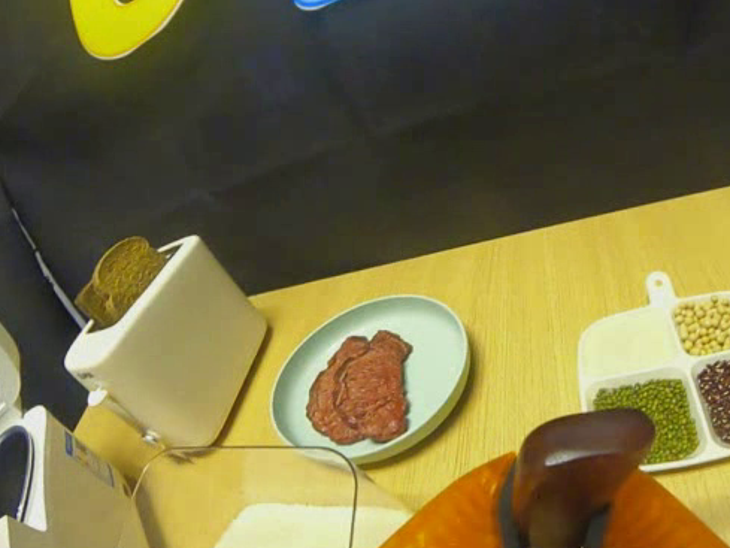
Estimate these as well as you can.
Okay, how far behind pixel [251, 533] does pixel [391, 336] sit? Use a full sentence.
The additional distance from the camera to pixel [391, 336], beyond pixel [251, 533], is 10.8cm.
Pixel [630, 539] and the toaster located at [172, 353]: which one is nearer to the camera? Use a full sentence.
Comparing pixel [630, 539] with the toaster located at [172, 353], the nearer to the camera is pixel [630, 539].
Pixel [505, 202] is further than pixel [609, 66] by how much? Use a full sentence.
In this image, pixel [505, 202] is behind pixel [609, 66] by roughly 13.5cm.
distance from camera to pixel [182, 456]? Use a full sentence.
Pixel [182, 456] sits 36.0cm from the camera.
